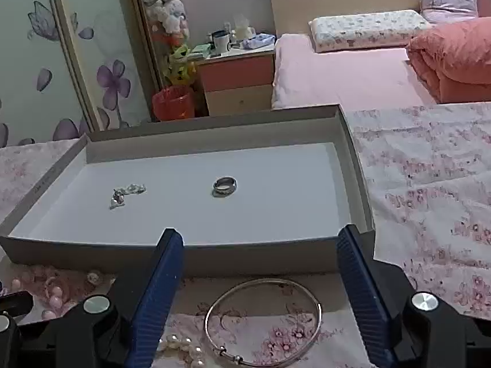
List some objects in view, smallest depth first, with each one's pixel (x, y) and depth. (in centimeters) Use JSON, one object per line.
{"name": "silver ring", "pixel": [225, 186], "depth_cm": 33.1}
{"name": "white patterned pillow", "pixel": [397, 28], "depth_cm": 166.0}
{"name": "red trash bin", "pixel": [171, 103], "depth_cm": 196.9}
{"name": "pink nightstand", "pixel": [234, 81], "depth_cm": 200.9}

